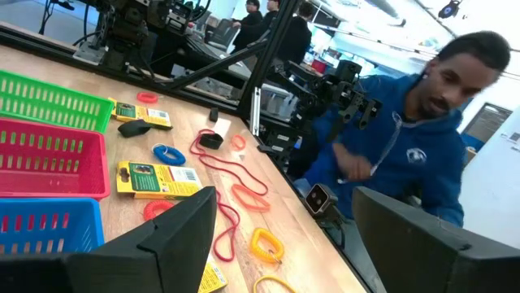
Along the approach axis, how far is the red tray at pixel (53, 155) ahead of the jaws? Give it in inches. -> 6.5 inches
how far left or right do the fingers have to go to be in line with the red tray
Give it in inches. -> left: 9.3 inches
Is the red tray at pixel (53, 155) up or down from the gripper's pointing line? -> down
